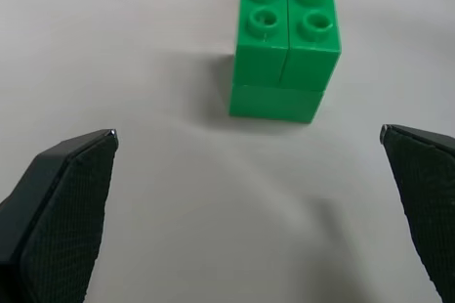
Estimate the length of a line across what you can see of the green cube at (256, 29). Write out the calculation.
True size: about 1.5 cm
Opposite edges: (238, 28), (287, 33)
Apparent size = sqrt((287 - 238)^2 + (33 - 28)^2) = 49 px
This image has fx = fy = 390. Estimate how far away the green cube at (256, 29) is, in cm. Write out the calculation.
Depth = focal length * true size / apparent size = 390 * 1.5 / 49 = 11.9 cm
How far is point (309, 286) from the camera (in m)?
0.107
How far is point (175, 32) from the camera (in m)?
0.165
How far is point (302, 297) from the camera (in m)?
0.105
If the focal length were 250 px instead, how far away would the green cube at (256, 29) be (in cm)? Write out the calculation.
Depth = focal length * true size / apparent size = 250 * 1.5 / 49 = 7.7 cm
